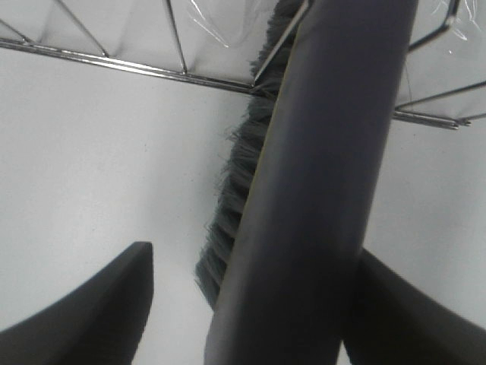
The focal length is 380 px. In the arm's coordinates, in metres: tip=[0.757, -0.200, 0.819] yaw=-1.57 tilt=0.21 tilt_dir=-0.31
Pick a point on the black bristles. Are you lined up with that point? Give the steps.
Black bristles: pixel (235, 191)
Where the gripper would land: (244, 268)
Gap right in the image ≈ 0.002 m
Gap up in the image ≈ 0.007 m
Image right, in the arm's axes = (cos(yaw), sin(yaw)) = (cos(-1.57), sin(-1.57)) = (0.001, -1.000)
Image up, in the arm's axes = (-sin(yaw), cos(yaw)) = (1.000, 0.001)
Move = gap right × image right + gap up × image up = 0.002 × (0.001, -1.000) + 0.007 × (1.000, 0.001) = (0.007, -0.002) m
Goal = tip + move = (0.757, -0.200) + (0.007, -0.002) = (0.764, -0.202) m
Length of the move = √(0.007² + (-0.002)²) = 0.007 m
Lined up (within 0.02 m)? 0.007 < 0.02, so yes
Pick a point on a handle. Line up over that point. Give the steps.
Handle: pixel (319, 191)
Where the gripper would land: (244, 268)
Gap right in the image ≈ 0.018 m
Gap up in the image ≈ 0.029 m
Image right, in the arm's axes = (cos(yaw), sin(yaw)) = (cos(-1.57), sin(-1.57)) = (0.001, -1.000)
Image up, in the arm's axes = (-sin(yaw), cos(yaw)) = (1.000, 0.001)
Move = gap right × image right + gap up × image up = 0.018 × (0.001, -1.000) + 0.029 × (1.000, 0.001) = (0.029, -0.018) m
Goal = tip + move = (0.757, -0.200) + (0.029, -0.018) = (0.786, -0.218) m
Length of the move = √(0.029² + (-0.018)²) = 0.034 m
Lined up to begin with (within 0.02 m)? 0.034 ≥ 0.02, so no
